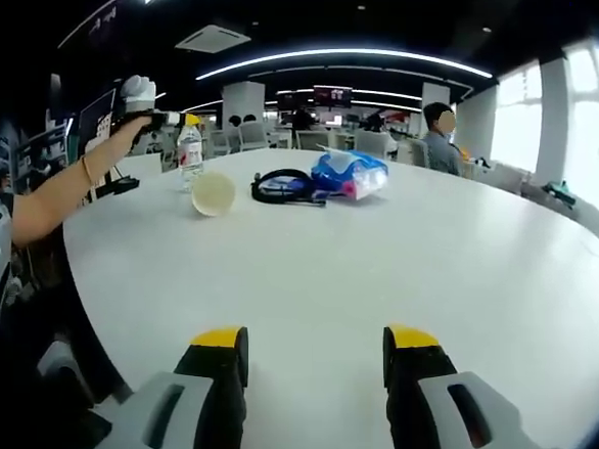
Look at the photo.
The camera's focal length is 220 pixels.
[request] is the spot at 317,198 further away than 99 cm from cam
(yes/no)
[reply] no
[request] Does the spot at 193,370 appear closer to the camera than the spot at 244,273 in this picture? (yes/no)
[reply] yes
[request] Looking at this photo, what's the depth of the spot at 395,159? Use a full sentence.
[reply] From the viewpoint of this photo, the spot at 395,159 is 315.6 cm away.
